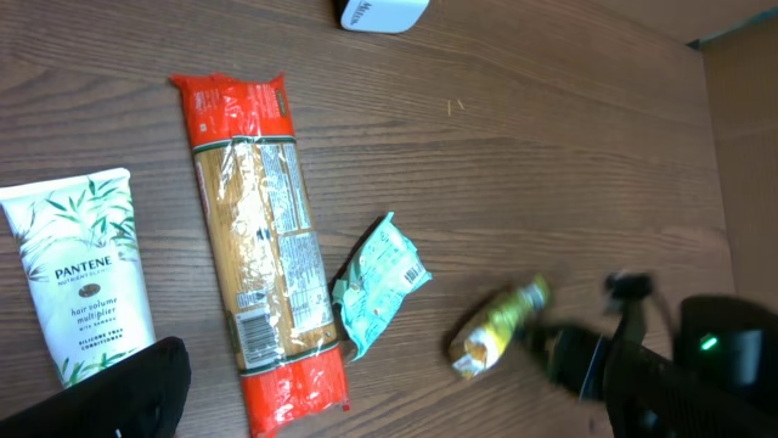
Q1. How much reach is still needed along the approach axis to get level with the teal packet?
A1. around 243 millimetres

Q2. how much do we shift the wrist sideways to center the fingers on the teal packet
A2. left: 5 millimetres

